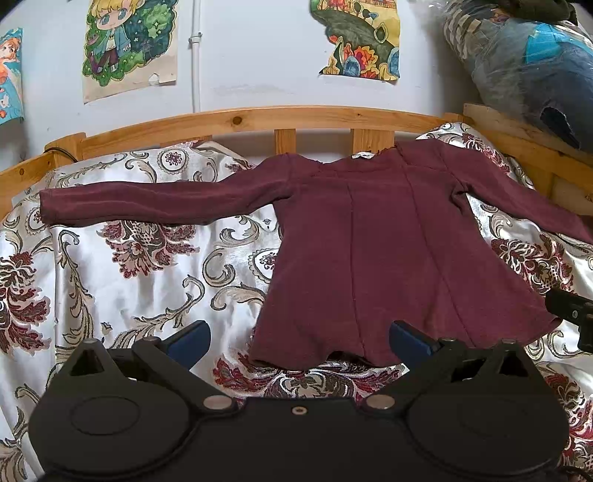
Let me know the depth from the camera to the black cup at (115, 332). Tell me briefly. I don't see any black cup in this image.
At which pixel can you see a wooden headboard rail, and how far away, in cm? (259, 118), 55.3 centimetres
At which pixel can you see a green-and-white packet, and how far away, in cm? I can't answer that: there isn't a green-and-white packet in the photo.
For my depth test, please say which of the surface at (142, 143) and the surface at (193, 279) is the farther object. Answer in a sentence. In this photo, of the surface at (142, 143) and the surface at (193, 279), the more distant one is the surface at (142, 143).
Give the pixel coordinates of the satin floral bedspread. (111, 281)
